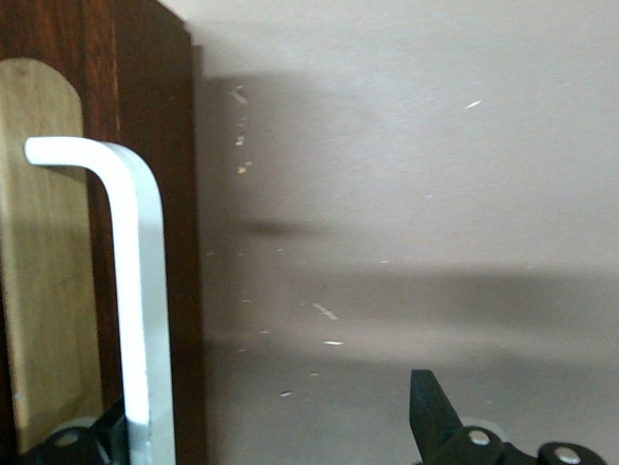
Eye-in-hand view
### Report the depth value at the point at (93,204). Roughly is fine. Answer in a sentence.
The image puts the point at (93,204) at a depth of 0.16 meters.

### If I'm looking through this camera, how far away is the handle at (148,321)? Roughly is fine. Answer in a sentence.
The distance from the camera to the handle at (148,321) is 0.13 meters.

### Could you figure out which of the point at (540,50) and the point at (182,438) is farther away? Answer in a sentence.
When the point at (540,50) and the point at (182,438) are compared by camera distance, the farther is the point at (540,50).

